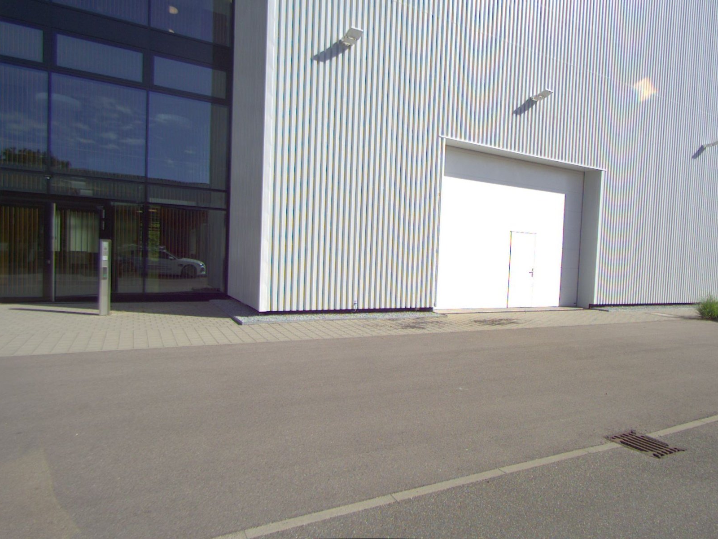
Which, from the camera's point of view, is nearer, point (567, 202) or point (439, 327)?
point (439, 327)

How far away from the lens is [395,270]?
10915 mm

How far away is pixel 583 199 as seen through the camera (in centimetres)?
1465

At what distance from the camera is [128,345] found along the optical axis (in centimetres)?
640

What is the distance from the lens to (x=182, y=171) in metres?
12.2

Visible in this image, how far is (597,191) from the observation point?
46.7 ft

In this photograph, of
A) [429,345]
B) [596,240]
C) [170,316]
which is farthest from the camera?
[596,240]

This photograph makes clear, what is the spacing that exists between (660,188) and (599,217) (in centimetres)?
360

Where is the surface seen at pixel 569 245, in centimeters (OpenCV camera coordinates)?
(712, -79, 1474)

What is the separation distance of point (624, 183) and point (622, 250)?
2188 millimetres

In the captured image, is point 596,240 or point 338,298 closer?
point 338,298

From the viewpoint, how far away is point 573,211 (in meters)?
14.7

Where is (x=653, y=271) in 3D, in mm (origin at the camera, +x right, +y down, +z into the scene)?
(10823, 61, 15926)

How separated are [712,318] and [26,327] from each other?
1655cm

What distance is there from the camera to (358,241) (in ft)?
34.2

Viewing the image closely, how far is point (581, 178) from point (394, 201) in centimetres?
786

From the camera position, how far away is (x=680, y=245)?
1666cm

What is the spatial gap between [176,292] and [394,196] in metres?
6.46

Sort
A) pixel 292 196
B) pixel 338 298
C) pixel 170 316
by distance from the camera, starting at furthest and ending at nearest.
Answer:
pixel 338 298 > pixel 292 196 > pixel 170 316

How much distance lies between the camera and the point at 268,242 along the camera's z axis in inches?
372

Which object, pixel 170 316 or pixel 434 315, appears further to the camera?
pixel 434 315

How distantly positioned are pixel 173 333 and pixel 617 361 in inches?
288

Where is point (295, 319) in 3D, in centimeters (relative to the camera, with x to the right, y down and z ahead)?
(-132, 99, 922)
